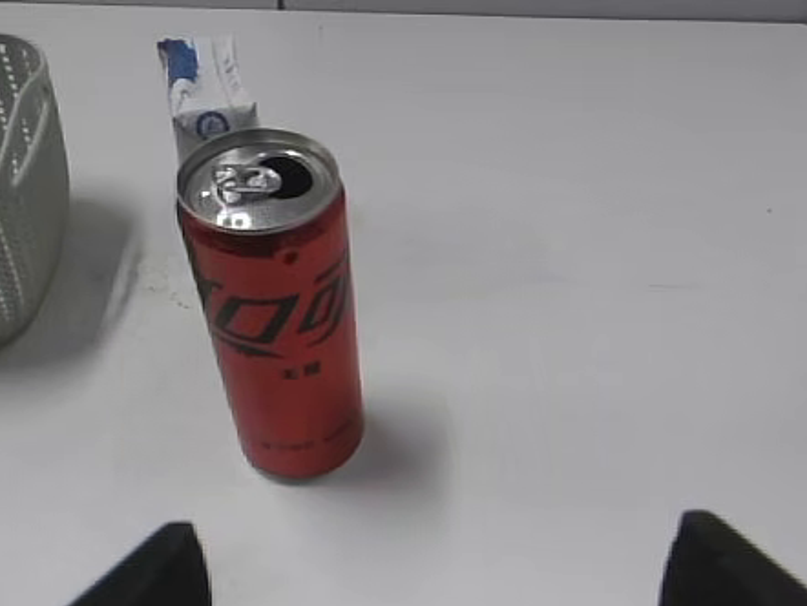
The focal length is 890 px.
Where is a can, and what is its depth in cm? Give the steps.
Position in the image: (260, 190)
Edge pixels: (207, 322), (352, 283)
Apparent size = √((352 - 207)² + (322 - 283)²) = 150 px
Real size ≈ 5.2 cm
Distance = focal length · real size / apparent size = 890 · 5.2 / 150 = 30.9 cm
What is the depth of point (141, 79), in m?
0.593
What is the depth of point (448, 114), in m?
0.574
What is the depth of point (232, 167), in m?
0.293
